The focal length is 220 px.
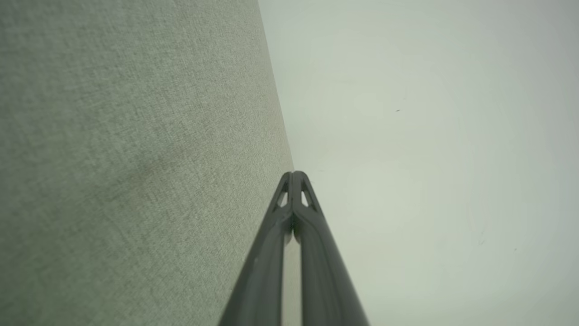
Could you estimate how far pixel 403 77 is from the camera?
403mm

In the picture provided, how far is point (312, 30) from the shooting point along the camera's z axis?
40.5cm

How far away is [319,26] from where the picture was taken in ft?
1.31

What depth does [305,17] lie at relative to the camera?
15.96 inches

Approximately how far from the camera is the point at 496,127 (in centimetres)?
42.5

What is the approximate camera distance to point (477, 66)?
0.40 m

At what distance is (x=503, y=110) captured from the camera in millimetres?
412

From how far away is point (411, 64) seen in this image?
39.5 centimetres

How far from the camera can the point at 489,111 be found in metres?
0.42

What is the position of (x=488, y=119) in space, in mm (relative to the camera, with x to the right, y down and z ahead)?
(403, -74, 423)
